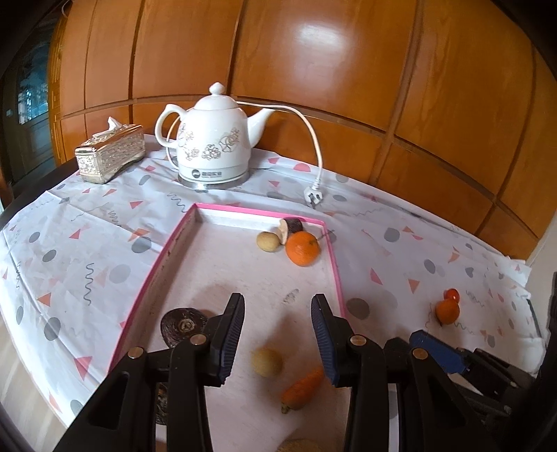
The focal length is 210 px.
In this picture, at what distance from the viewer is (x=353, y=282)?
0.826 feet

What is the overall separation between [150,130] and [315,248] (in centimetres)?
62.4

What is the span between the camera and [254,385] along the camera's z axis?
0.146m

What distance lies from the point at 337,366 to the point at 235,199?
1.012ft

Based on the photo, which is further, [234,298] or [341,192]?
[341,192]

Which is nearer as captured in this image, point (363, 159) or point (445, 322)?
point (445, 322)

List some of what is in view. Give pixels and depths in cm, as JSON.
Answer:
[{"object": "large orange", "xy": [302, 248], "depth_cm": 23.9}]

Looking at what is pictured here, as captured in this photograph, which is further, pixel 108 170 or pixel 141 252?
pixel 108 170

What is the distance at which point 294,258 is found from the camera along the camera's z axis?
0.800 feet

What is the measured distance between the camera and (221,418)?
0.390ft

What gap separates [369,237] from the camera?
0.324m

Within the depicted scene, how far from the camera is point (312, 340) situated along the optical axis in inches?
7.34

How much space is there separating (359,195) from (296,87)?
27.8cm

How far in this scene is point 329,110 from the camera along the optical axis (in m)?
0.383

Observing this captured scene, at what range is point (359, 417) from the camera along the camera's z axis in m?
0.041

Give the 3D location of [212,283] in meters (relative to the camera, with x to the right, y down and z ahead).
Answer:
(-0.068, 0.044, 0.218)

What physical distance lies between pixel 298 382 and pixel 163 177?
0.419m

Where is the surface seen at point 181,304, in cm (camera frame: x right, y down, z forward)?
(-9.4, 6.2, 19.0)
